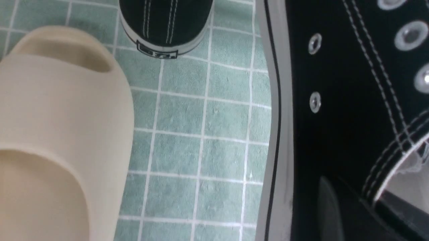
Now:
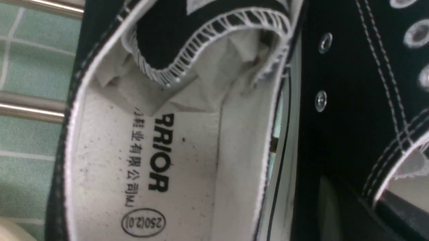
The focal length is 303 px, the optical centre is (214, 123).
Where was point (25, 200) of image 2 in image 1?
[108, 40]
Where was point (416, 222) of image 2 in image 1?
on the gripper
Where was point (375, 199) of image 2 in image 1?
on the gripper
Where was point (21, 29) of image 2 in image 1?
out of view
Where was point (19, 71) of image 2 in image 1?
out of view
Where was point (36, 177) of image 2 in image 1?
[114, 27]
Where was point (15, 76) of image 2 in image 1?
out of view
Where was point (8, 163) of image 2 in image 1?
[97, 18]
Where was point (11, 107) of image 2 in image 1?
out of view
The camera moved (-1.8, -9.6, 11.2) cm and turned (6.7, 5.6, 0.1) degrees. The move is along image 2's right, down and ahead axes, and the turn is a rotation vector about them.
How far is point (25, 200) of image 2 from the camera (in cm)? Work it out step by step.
In image 1: (108, 40)
Lens distortion: small
With the camera's turn undone = (108, 40) rotated by (-6.7, -5.6, -0.1) degrees = (77, 75)
Shift in y = 75 − 200 = -125 px
Pixels from centre = 75 − 123 = -48 px
Depth = (focal length × move down − pixels from centre × move ahead) / shift = (303 × (-9.6) − (-48) × 11.2) / (-125) = (-2908.8 − (-537.6)) / (-125) = -2371.2 / (-125) = 19.0 cm
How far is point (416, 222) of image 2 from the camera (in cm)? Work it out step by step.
In image 1: it moves with the camera, so can't triangulate
Depth ≈ 8.1 cm
